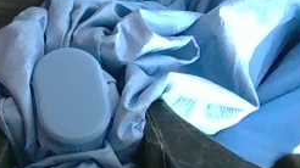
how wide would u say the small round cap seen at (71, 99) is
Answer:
0.016 m
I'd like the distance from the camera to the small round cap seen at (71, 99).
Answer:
0.104 m
